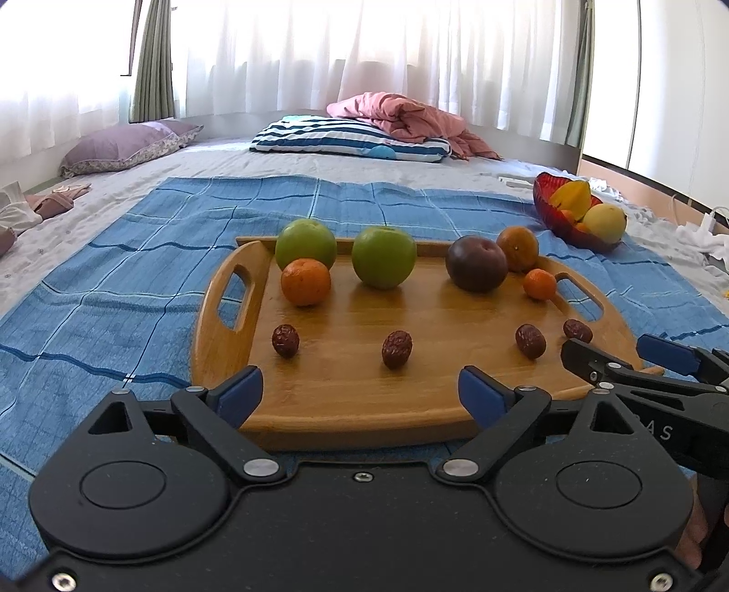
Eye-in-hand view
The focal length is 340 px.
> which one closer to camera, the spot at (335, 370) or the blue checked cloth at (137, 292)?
spot at (335, 370)
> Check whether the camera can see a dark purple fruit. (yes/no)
Yes
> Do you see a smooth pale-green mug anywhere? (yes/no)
No
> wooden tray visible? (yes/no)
Yes
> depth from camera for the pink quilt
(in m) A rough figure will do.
1.07
